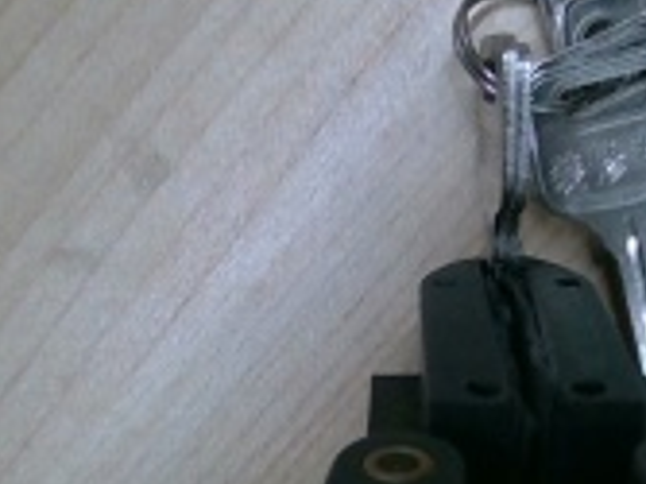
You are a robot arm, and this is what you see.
From the lens, pixel [628, 60] is about 108 mm away.
The depth at pixel [524, 5] is 113 mm.
A string stretched from pixel [137, 230] to pixel [586, 242] would measure 61 mm.
The camera sees pixel [199, 249] at a depth of 119 mm.
From the viewpoint of this photo, pixel [586, 242] is 104 mm away.
